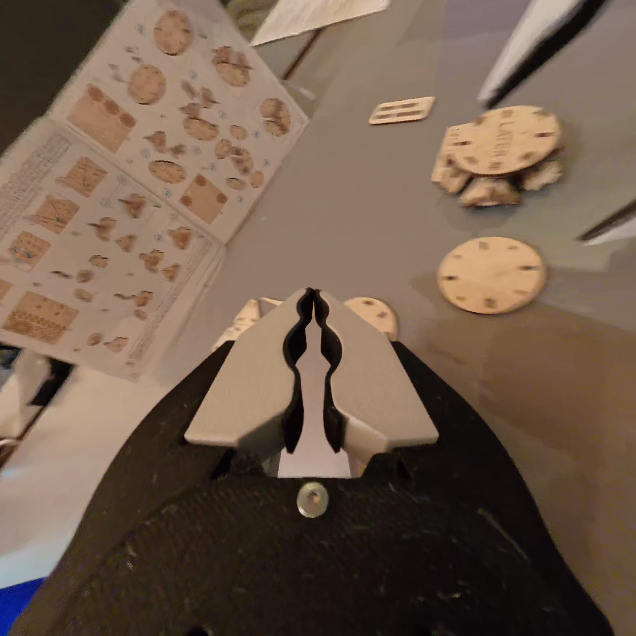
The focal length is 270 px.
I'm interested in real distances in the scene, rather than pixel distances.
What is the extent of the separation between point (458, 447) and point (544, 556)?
21mm

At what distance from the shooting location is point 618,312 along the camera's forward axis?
137 millimetres

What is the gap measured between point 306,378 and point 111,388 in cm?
27.3

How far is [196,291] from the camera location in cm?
30.3

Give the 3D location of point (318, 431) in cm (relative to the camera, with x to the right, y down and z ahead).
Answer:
(0.0, 8.1, 19.0)

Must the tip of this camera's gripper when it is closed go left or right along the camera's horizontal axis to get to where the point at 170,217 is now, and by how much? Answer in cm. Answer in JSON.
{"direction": "left", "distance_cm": 15.3}

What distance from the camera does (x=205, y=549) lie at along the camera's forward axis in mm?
44

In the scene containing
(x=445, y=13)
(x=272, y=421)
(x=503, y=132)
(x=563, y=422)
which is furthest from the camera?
(x=445, y=13)

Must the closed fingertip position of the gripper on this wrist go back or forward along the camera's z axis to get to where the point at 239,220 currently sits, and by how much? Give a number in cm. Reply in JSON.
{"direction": "forward", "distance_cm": 16.0}

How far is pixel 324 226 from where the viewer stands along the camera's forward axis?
0.831ft

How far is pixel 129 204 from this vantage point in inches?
10.02

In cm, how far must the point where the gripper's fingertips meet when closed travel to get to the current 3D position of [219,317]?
16.3

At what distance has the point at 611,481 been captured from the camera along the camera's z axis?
120 mm

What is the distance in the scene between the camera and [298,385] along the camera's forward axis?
79 mm

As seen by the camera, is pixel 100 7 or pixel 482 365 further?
pixel 100 7

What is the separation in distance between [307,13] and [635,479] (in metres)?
0.643

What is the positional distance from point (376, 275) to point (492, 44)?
230mm

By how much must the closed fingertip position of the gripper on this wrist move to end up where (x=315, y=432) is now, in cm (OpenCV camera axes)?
(-0.2, 9.6, 3.8)

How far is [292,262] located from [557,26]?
0.208m

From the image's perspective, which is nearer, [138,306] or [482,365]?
[482,365]

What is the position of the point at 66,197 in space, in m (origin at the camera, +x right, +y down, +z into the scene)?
(-0.214, -0.103, 0.227)

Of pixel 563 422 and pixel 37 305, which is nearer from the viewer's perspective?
pixel 563 422

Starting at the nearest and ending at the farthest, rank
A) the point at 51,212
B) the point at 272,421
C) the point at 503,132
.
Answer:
1. the point at 272,421
2. the point at 503,132
3. the point at 51,212

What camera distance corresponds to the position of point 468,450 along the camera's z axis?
0.062 m

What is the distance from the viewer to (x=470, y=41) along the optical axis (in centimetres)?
24.4

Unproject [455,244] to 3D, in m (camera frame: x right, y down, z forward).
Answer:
(0.097, -0.052, 0.189)

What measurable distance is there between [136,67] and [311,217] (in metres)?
0.198
